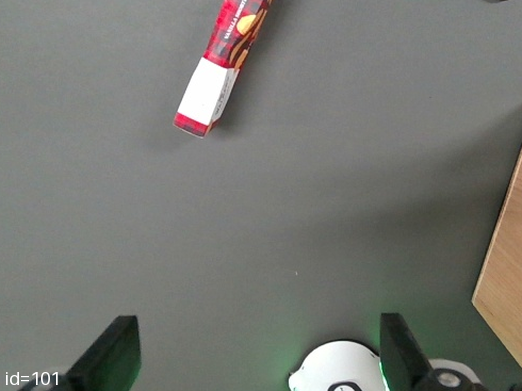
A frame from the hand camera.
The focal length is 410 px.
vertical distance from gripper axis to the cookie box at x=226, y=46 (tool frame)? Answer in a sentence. Aligning the fingers with the cookie box at x=226, y=46, as seen in the wrist camera, takes a vertical move of 15.8 cm up.
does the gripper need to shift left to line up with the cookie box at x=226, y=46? yes
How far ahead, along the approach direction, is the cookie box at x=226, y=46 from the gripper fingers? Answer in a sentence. Looking down the gripper's axis, the fingertips are behind the cookie box at x=226, y=46 by 35.0 cm.
